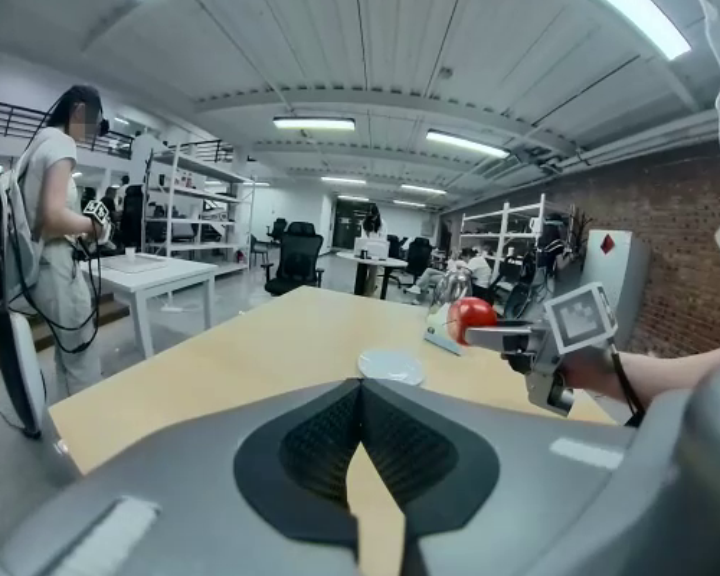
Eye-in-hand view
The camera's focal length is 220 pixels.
Is there an apple in this image? True or false?
Answer: true
If you measured straight from the point at (307, 150) to the point at (432, 282) with a ruler, what would you get?
Answer: 367 cm
The point at (160, 229) from the point at (383, 126), distance?
Answer: 377 cm
